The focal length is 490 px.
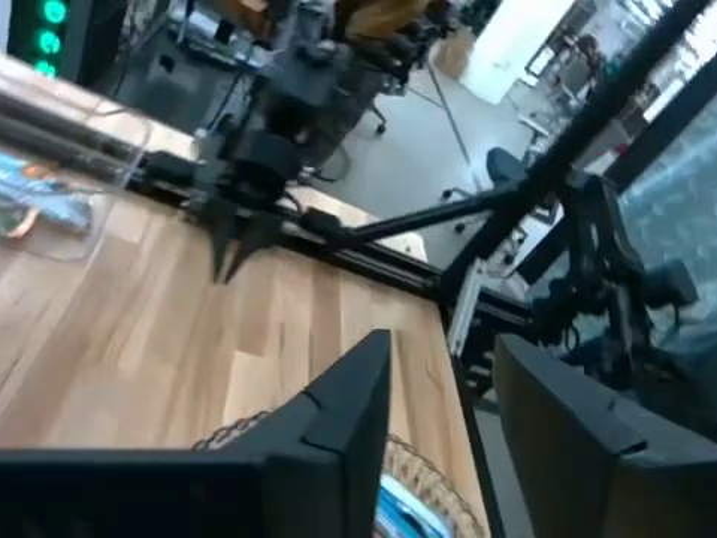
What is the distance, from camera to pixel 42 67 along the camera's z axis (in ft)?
5.923

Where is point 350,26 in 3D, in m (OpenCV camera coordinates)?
(-0.024, -0.811, 1.626)

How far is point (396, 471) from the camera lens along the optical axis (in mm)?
536

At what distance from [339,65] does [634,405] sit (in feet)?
1.687

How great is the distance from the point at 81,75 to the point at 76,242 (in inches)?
60.41

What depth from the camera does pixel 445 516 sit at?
20.64 inches

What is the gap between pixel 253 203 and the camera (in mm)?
498

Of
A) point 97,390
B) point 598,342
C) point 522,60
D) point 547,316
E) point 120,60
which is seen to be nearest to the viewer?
point 97,390

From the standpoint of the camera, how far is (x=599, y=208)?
0.843m

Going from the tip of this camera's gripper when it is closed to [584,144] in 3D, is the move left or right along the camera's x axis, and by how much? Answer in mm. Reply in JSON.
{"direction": "right", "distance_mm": 277}

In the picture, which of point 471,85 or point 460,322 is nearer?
point 460,322

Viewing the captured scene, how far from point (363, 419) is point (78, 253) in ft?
1.858

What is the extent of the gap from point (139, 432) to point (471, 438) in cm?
40.1

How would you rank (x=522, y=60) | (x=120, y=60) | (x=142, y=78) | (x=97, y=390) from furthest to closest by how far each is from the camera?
1. (x=522, y=60)
2. (x=142, y=78)
3. (x=120, y=60)
4. (x=97, y=390)

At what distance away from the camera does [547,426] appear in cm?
7.4

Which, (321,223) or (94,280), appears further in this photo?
(321,223)

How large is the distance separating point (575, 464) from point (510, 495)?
609 millimetres

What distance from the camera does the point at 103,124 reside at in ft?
2.328

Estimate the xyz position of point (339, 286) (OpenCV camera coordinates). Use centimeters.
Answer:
(-2.6, 2.6, 73.0)

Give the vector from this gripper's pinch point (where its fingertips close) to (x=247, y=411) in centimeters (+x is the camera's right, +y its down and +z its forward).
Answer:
(-13.4, 12.7, 40.1)

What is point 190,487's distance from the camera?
3.5 cm

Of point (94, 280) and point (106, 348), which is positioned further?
point (94, 280)

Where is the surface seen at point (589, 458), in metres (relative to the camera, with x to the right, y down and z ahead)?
(0.031, 0.025, 0.061)

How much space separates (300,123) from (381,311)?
1.082ft

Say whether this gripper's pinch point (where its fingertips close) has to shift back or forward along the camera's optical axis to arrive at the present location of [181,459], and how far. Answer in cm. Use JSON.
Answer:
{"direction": "back", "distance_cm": 7.2}

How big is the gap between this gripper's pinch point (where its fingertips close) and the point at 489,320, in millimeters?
787

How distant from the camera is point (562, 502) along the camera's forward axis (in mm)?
70
